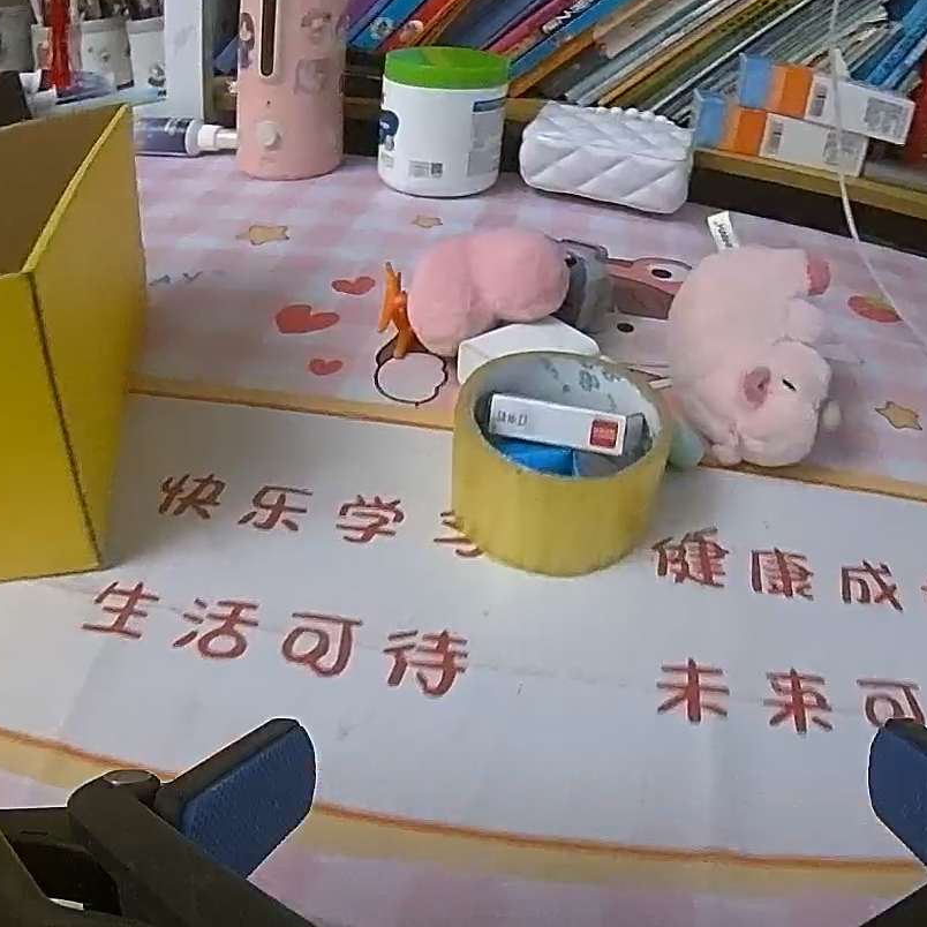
- Cropping in from just one edge, from which edge, top or bottom, would the tape survive longer than the pink plush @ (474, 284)?
- Top.
- If a printed copy of the photo were rotated by 180 degrees once, where would the white quilted pouch be, right or left?
- Left.
- If a depth map placed the white quilted pouch at the distance where the pink plush really is, would the mapped distance for the white quilted pouch be too high or too low?
- Too low.
- Assuming the lens faces south, is the white quilted pouch east or west of the white jar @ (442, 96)?
- West.
- The pink cylinder @ (287, 91) would linger in the frame longest under a pan in which direction, left or right?
- Left.
- To close the gap between the pink cylinder @ (287, 91) and the tape by moving only the tape, which way should the arm slide it in the image, right or left?
- Left.
